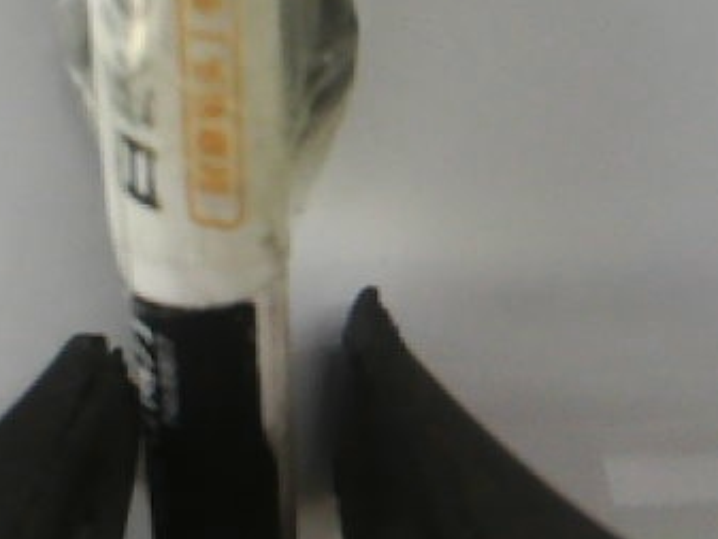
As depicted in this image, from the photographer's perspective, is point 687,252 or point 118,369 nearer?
point 118,369

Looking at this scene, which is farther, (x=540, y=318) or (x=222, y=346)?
(x=540, y=318)

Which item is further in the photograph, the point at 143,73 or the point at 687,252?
the point at 687,252

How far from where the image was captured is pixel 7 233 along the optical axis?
0.121 meters

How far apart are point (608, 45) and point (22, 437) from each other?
7.7cm

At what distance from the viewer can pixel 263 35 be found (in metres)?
0.096

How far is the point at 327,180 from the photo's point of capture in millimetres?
122

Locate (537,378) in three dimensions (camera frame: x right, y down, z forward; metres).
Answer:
(0.022, 0.013, 0.136)

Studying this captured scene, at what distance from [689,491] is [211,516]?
6.6cm

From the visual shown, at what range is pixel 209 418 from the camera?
0.108 m

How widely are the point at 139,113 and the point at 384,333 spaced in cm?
4.0

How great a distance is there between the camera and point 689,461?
0.142 meters

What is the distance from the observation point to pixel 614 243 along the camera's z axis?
0.131m

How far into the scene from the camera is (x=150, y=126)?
9.6cm

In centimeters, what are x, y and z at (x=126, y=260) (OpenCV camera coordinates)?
(-2.4, -0.1, 10.5)

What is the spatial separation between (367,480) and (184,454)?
0.020 metres

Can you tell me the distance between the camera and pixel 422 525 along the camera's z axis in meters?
0.095

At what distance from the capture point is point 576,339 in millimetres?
135

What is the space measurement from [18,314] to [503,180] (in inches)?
2.38

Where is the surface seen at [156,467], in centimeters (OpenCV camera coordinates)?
(-2.2, 2.1, 11.2)
